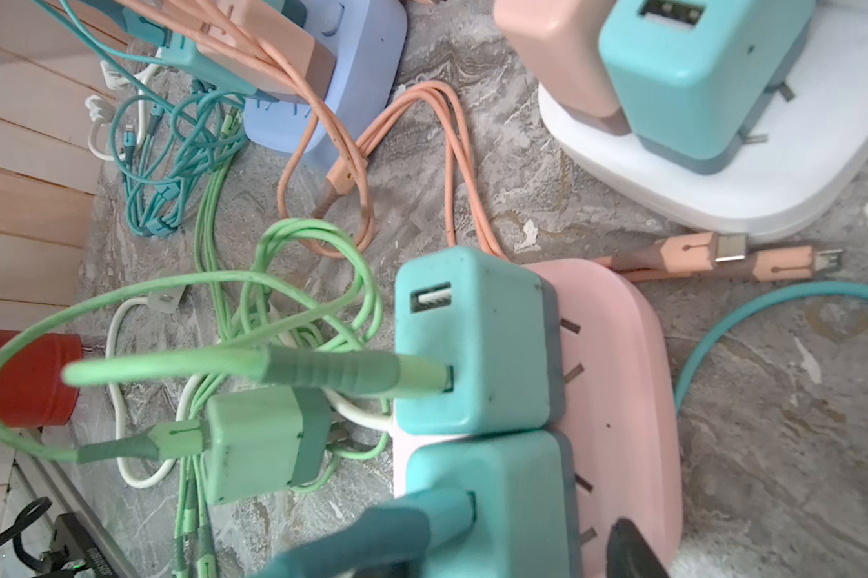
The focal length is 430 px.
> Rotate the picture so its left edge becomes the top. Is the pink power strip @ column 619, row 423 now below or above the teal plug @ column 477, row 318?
below
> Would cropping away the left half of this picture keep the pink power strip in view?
yes
